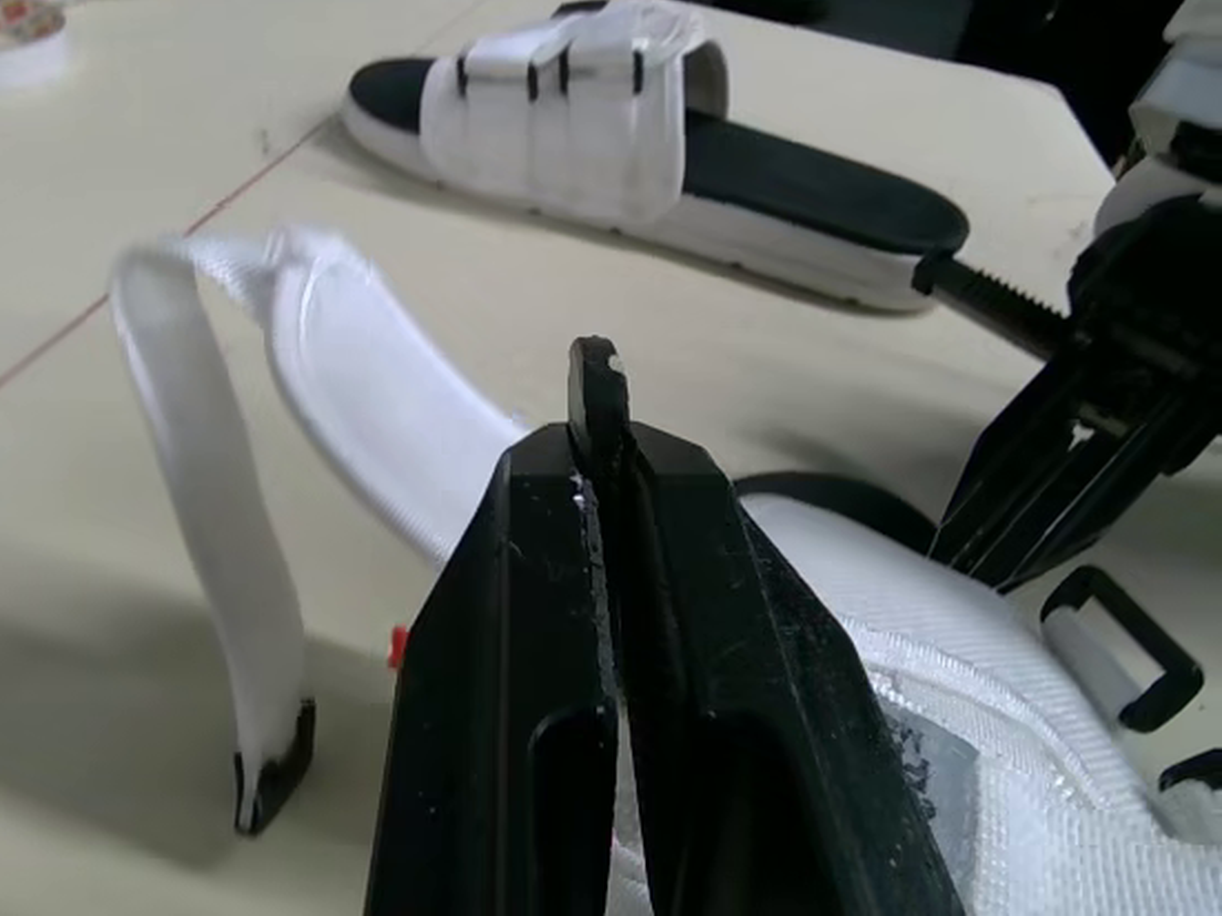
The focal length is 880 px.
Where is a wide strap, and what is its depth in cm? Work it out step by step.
Location: (559, 116)
Edges: (573, 14), (573, 216)
Span in pixels = 216 − 14 = 202 px
Physical span ≈ 7.8 cm
Depth = focal length × physical span / span in pixels = 880 × 7.8 / 202 = 34.0 cm
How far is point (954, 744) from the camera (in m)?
0.11
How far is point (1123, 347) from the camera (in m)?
0.18
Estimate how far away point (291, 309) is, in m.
0.11
